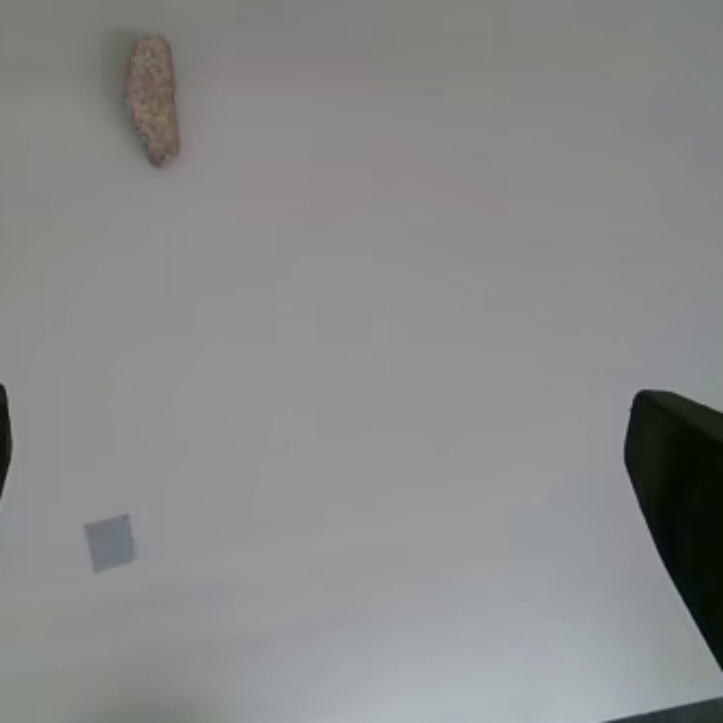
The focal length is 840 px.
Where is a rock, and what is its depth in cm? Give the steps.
Location: (151, 84)
Opposite edges: (148, 37), (154, 164)
Apparent size = √((154 - 148)² + (164 - 37)²) = 127 px
True size ≈ 6.9 cm
Depth = focal length · true size / apparent size = 840 · 6.9 / 127 = 45.6 cm
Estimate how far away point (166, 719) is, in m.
0.433
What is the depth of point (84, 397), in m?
0.452
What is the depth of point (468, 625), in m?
0.463
